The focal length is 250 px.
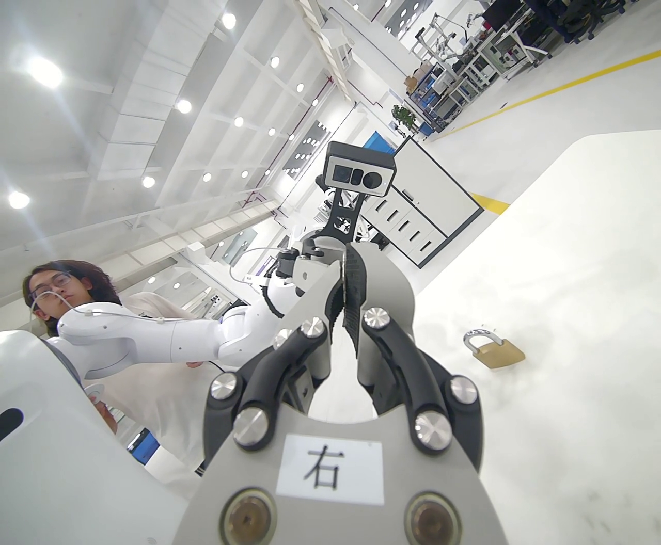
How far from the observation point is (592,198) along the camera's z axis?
296 mm

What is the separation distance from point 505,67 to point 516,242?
16.588 ft

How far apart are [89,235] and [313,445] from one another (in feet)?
15.332

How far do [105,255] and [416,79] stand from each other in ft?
20.325

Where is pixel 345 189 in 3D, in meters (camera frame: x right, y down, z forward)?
(0.013, -0.067, 0.240)

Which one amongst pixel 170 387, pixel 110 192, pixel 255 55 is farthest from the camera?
pixel 255 55

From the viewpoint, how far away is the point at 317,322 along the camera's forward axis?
86 mm

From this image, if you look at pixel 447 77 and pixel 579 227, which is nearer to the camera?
pixel 579 227

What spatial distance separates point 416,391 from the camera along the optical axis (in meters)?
0.064

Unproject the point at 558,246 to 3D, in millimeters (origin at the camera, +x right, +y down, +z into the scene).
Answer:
(285, -14, 300)

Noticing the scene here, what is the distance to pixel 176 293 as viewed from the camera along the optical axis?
4.561 meters

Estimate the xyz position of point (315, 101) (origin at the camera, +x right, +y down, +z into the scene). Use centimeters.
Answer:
(-39.5, -365.8, 568.1)

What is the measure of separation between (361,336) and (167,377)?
3.488ft

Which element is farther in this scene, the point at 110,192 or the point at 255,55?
the point at 255,55

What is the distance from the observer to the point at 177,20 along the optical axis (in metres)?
2.277

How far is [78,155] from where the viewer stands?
248.9 centimetres

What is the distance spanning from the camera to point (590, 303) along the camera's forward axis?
0.227 metres

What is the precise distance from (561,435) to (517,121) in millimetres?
3313

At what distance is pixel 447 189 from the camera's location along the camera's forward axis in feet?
6.609

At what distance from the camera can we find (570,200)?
328mm

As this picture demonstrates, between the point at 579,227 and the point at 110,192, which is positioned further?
the point at 110,192

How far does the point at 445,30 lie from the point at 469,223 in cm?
482.4

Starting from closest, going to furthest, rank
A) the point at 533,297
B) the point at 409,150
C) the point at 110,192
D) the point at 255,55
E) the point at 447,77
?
the point at 533,297 < the point at 409,150 < the point at 110,192 < the point at 255,55 < the point at 447,77
